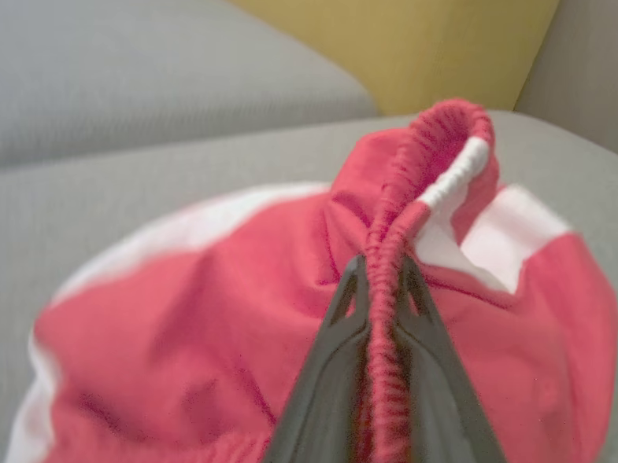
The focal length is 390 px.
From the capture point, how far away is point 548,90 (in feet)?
2.278

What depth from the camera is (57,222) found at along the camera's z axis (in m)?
0.238

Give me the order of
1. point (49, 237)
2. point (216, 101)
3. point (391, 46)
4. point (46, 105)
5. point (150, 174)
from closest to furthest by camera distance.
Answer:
point (49, 237), point (150, 174), point (46, 105), point (216, 101), point (391, 46)

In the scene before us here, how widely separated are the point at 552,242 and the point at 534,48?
2.223 ft

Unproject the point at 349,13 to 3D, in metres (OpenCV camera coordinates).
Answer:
(0.071, -0.379, 0.667)

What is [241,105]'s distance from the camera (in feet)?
1.723

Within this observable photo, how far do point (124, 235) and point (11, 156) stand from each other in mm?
260

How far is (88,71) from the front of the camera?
19.49 inches

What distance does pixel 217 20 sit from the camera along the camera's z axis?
0.789 meters

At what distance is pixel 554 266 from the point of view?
16.6 cm

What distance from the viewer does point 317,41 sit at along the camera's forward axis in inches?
29.89

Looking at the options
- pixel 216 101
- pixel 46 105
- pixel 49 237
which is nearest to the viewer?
pixel 49 237

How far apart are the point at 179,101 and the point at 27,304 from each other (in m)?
0.357

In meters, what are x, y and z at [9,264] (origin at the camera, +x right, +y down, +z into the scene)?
(-0.144, 0.016, 0.210)

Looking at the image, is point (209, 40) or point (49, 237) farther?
point (209, 40)

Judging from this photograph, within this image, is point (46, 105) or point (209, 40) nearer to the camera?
point (46, 105)

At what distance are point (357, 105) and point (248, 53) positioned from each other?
0.616 feet

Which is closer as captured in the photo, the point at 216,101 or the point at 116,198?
the point at 116,198

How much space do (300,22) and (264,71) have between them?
0.917 ft

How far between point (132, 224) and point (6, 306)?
0.229ft

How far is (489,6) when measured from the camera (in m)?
0.546

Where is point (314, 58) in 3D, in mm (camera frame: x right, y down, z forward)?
(11, -312, 705)

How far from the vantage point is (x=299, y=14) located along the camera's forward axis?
2.575 feet
